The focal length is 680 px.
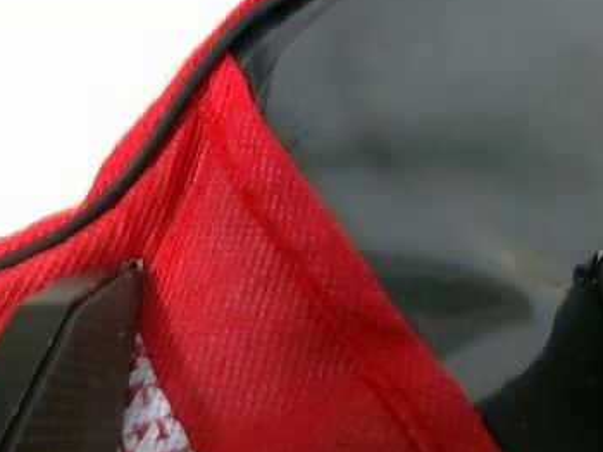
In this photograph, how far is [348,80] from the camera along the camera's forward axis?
110 millimetres

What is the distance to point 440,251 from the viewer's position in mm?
101

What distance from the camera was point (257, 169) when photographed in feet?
0.335

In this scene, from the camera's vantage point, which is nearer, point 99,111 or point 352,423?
point 352,423

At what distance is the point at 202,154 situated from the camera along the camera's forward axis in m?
0.108

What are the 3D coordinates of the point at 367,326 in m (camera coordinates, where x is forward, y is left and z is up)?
(0.093, -0.009, -0.014)

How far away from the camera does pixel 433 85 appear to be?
110 millimetres

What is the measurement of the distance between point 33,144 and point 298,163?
0.047 m

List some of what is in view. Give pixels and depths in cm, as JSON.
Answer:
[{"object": "case", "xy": [326, 307], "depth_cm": 9.4}]

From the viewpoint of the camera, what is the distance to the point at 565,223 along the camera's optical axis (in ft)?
0.348

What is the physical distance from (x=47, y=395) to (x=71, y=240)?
0.037 metres

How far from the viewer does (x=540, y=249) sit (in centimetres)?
10.3

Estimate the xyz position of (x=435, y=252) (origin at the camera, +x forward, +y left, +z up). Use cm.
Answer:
(10.1, -2.0, -0.4)

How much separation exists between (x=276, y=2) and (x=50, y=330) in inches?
2.65

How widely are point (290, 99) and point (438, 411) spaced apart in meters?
0.054

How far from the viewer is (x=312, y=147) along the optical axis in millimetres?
108
